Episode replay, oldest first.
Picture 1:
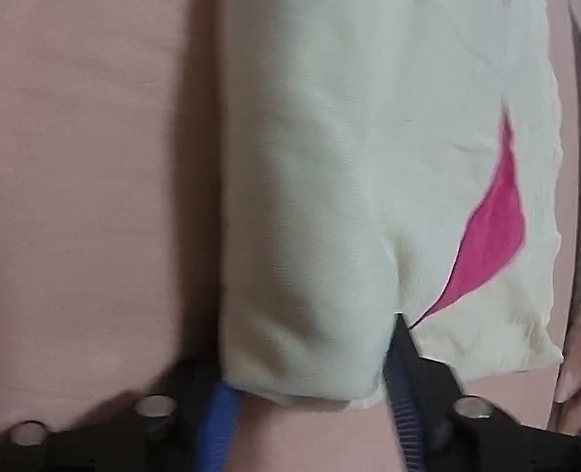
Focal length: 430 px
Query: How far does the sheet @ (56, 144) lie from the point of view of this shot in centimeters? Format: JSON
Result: {"answer_cm": 7.0}
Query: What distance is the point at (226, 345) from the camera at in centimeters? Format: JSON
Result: {"answer_cm": 9.3}
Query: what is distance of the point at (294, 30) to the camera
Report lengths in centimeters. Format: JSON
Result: {"answer_cm": 8.4}
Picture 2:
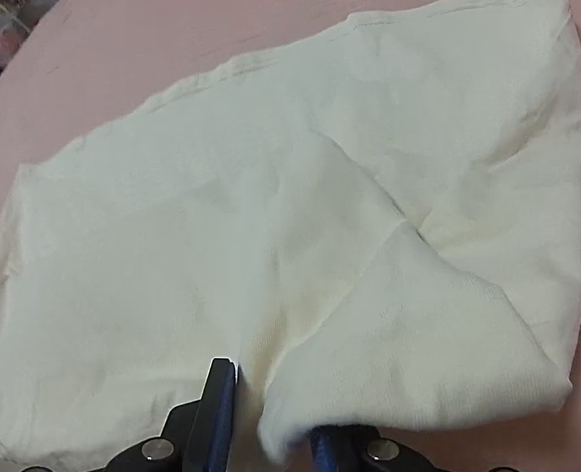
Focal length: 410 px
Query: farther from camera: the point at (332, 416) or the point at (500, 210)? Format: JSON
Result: {"answer": "point at (500, 210)"}
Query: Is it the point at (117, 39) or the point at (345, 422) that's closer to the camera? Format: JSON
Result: {"answer": "point at (345, 422)"}
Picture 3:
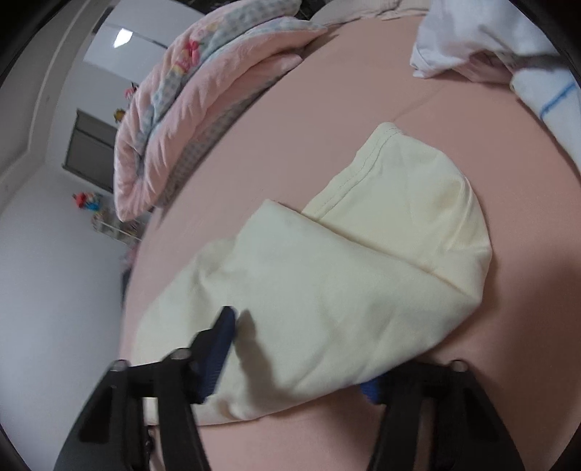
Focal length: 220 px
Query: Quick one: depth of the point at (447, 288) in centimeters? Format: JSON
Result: {"answer_cm": 6.8}
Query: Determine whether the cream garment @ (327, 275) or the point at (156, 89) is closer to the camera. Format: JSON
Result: {"answer": "cream garment @ (327, 275)"}
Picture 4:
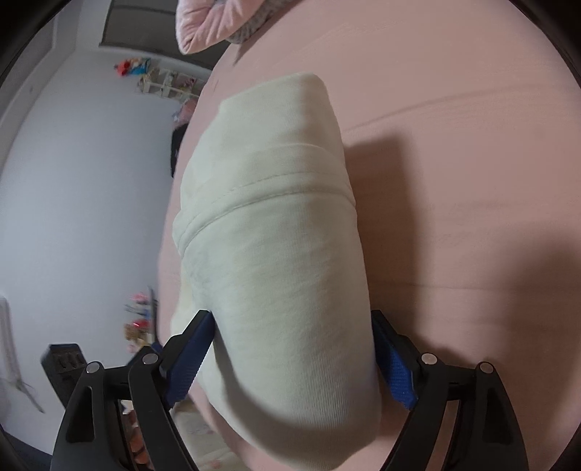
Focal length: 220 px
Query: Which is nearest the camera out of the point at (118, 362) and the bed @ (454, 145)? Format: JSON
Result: {"answer": "bed @ (454, 145)"}
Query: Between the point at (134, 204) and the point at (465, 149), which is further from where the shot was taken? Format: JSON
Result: {"answer": "point at (134, 204)"}
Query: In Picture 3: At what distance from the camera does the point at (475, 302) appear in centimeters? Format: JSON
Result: {"answer_cm": 6.1}
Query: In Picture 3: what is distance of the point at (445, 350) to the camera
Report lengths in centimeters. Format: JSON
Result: {"answer_cm": 7.2}
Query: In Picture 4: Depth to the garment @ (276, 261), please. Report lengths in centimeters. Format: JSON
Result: {"answer_cm": 8.1}
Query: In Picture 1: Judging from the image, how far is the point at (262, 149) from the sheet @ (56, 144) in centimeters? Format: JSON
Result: {"answer_cm": 4.1}
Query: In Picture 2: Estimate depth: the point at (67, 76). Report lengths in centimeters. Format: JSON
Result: {"answer_cm": 56.1}
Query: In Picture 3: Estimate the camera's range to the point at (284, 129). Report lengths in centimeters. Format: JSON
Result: {"answer_cm": 26.8}
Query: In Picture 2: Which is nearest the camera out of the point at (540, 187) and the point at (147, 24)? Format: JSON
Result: {"answer": "point at (540, 187)"}
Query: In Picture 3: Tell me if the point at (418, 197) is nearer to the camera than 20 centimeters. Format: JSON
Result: {"answer": true}
